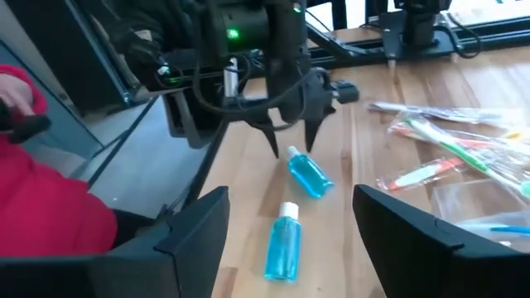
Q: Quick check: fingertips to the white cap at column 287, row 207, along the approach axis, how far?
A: Ignoring sideways offset, the white cap at column 287, row 207 is ahead of the fingertips along the gripper's axis by 19.1cm.
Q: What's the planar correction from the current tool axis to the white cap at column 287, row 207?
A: To line the gripper up with the white cap at column 287, row 207 in its own frame, it should move 1.1cm to the right and 13.0cm down.
